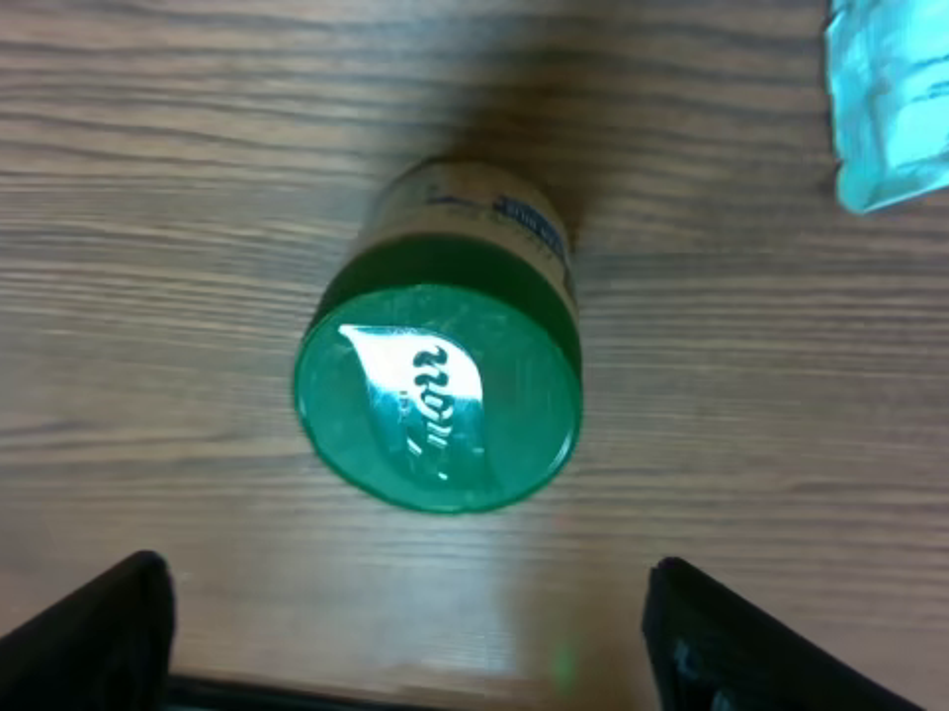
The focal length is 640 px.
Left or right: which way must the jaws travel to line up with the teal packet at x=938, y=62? right
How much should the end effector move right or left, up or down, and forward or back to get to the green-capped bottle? right 4 millimetres / up 10 millimetres / forward 51 millimetres
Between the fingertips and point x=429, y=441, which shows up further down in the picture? the fingertips
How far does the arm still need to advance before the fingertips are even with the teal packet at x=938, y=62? 92 millimetres
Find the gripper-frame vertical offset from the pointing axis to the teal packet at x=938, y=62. up 71 millimetres
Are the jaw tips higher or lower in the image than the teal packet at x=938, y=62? lower
